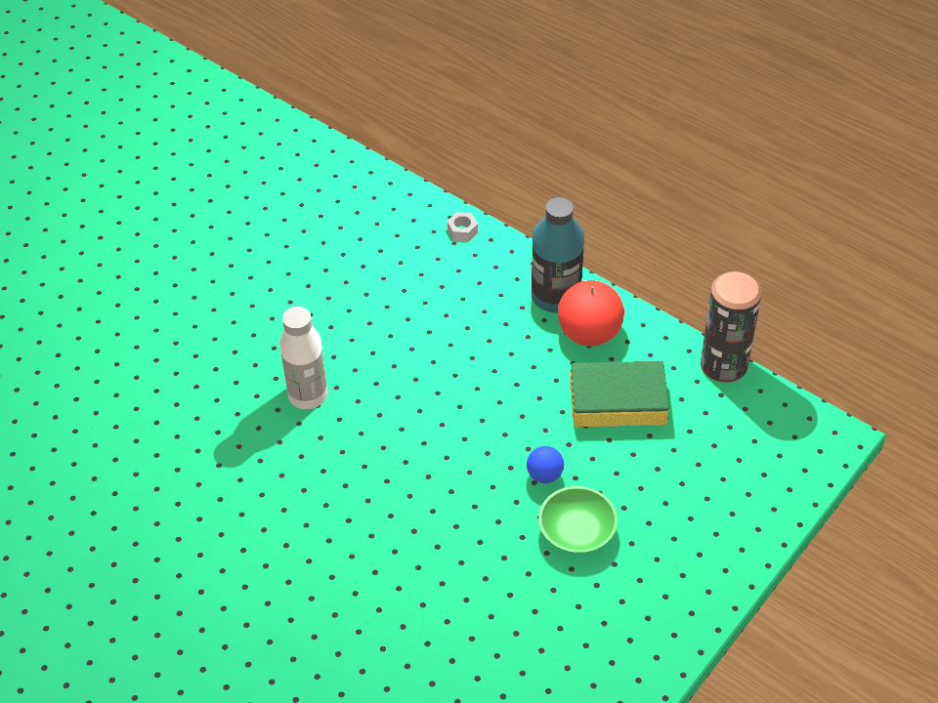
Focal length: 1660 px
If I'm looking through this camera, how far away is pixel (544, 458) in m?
1.73 metres or so.
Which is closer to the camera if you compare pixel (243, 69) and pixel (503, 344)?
Pixel (503, 344) is the nearer one.
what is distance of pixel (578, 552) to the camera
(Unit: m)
The camera is 1.68 metres from pixel (578, 552).
